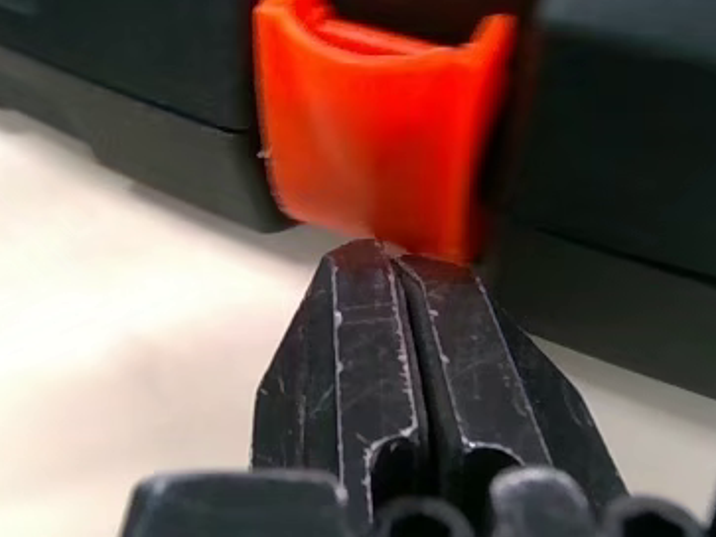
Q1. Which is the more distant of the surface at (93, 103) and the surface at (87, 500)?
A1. surface at (93, 103)

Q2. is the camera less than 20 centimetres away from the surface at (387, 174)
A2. yep

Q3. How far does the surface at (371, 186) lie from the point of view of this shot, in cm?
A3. 8.7

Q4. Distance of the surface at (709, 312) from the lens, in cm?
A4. 8.9

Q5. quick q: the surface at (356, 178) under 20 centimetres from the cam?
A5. yep

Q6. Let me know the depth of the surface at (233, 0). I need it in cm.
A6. 8.6

